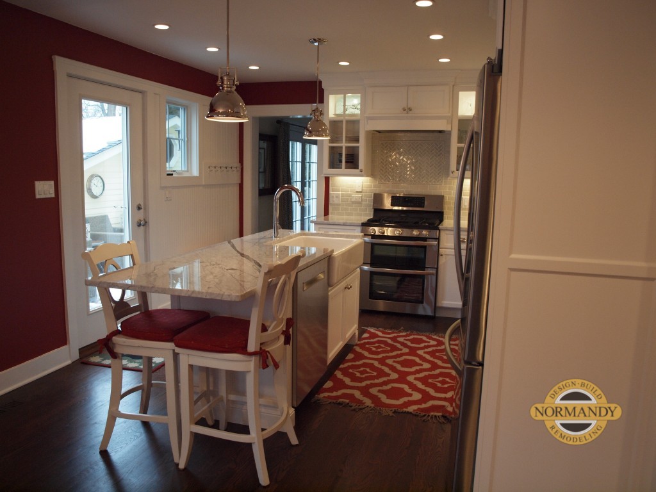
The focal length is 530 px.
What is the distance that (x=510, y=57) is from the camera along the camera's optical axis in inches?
68.3

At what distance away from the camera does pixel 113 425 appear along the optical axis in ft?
8.27

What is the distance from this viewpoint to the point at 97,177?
4070 millimetres

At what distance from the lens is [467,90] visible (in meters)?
5.00

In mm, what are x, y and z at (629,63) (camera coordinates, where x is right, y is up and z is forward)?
(953, 576, 1669)

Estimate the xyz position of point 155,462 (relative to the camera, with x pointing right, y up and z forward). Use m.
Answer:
(-0.80, -1.00, 2.44)

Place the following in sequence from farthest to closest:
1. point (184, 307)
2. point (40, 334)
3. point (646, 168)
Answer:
point (40, 334), point (184, 307), point (646, 168)

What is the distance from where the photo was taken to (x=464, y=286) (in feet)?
6.67

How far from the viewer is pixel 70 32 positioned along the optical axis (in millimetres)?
3688

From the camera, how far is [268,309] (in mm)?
2664

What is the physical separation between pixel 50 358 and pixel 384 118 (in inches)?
140

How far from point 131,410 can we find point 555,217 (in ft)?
8.07

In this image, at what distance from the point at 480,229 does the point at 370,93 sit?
367cm

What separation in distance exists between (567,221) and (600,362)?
1.61ft

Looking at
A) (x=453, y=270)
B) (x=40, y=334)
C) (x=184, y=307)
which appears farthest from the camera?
(x=453, y=270)

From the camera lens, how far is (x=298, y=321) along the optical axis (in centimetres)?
280

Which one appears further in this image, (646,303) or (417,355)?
(417,355)

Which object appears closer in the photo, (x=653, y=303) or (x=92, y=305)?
(x=653, y=303)

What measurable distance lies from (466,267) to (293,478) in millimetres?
1221

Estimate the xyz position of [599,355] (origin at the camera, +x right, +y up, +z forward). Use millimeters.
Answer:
(919, -369, 1783)

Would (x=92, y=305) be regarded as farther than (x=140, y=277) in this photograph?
Yes

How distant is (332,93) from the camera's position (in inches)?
212

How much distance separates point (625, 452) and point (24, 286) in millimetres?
3385
